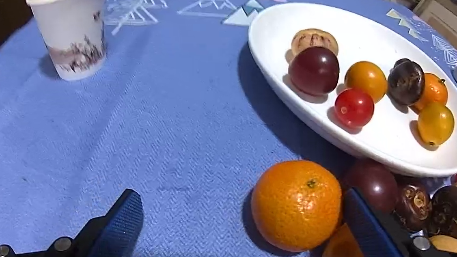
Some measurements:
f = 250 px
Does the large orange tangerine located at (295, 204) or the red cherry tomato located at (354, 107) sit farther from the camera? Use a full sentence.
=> In terms of distance to the camera, between the large orange tangerine located at (295, 204) and the red cherry tomato located at (354, 107) the larger belongs to the red cherry tomato.
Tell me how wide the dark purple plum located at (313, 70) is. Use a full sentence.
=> A grasp on the dark purple plum located at (313, 70) requires a jaw opening of about 3.9 cm.
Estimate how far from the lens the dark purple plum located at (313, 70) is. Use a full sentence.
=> Relative to the camera, the dark purple plum located at (313, 70) sits at a depth of 17.3 cm.
